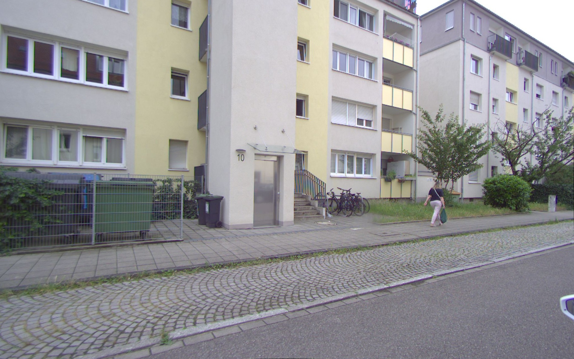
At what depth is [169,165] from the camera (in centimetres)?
1196

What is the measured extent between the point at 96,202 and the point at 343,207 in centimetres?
905

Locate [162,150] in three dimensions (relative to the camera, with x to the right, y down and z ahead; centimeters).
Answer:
(-497, -119, 1156)

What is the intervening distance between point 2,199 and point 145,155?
5.94m

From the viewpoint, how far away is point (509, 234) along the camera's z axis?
31.2ft

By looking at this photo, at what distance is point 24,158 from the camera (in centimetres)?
968

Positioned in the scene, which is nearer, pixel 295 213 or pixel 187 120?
pixel 295 213

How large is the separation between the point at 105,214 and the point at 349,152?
43.1 ft

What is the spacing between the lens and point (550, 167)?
25124 millimetres

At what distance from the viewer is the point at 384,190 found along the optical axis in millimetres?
18269

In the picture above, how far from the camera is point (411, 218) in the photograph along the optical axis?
11.8m

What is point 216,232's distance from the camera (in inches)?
323

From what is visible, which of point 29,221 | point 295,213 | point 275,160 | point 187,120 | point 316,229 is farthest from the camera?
point 187,120

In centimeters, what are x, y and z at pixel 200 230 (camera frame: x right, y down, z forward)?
(-248, 130, 821)

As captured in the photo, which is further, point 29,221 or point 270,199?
point 270,199

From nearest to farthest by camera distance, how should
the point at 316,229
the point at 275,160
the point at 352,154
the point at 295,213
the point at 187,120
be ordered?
the point at 316,229
the point at 275,160
the point at 295,213
the point at 187,120
the point at 352,154

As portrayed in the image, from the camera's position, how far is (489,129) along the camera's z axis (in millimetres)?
24776

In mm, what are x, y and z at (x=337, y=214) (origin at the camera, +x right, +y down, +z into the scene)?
(2061, 1326, 12435)

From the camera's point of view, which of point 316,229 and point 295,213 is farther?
point 295,213

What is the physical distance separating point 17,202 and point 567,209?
1026 inches

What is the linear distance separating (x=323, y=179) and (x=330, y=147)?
1751 millimetres

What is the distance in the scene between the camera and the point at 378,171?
18001 mm

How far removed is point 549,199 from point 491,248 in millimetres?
15064
